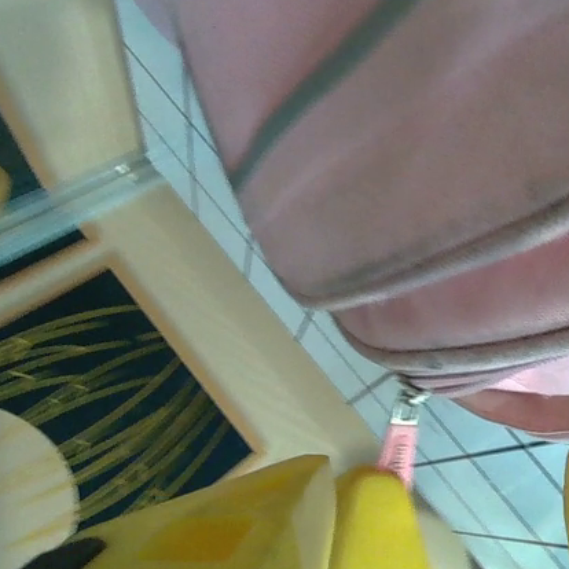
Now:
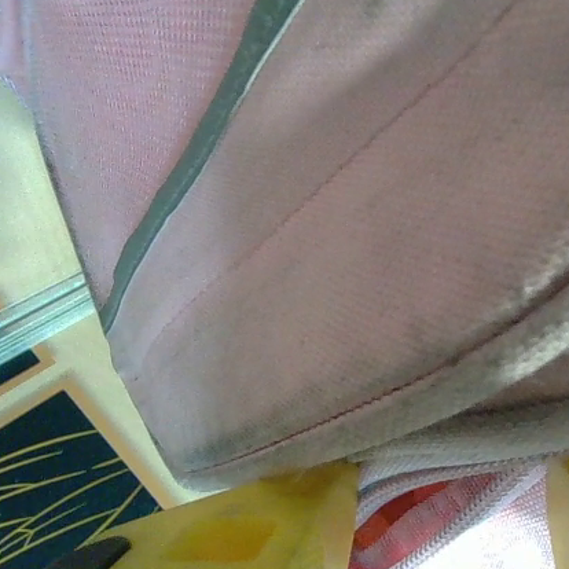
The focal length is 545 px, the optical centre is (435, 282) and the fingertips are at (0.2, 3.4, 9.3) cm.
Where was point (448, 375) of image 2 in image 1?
[552, 215]
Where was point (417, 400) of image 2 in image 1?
[530, 230]
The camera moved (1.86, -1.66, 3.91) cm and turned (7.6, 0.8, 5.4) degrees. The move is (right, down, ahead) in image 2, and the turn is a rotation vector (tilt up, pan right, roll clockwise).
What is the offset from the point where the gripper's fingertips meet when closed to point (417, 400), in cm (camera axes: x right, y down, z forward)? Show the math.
In image 1: (530, 230)
Lens distortion: small
Without the rotation = (530, 230) rotated by (-7.6, -0.8, -5.4) degrees = (520, 294)
Shift in y = 294 − 400 = -106 px
Pixels from centre = 294 − 282 = 12 px
Depth = (focal length × move down − pixels from centre × move ahead) / shift = (545 × (-1.66) − 12 × 3.91) / (-106) = (-904.7 − 46.92) / (-106) = -951.62 / (-106) = 9.0 cm
Right of the camera = (x − centre x) × depth / focal length = (417 − 435) × 9.0 / 545 = -0.3 cm
Down from the camera = (y − centre y) × depth / focal length = (400 − 282) × 9.0 / 545 = 1.9 cm
Offset = (right, down, depth) − fingertips = (-0.3, 1.9, 9.0) − (0.2, 3.4, 9.3) = (-0.5, -1.5, -0.3) cm
Would closing now pinch that exact spot? maybe
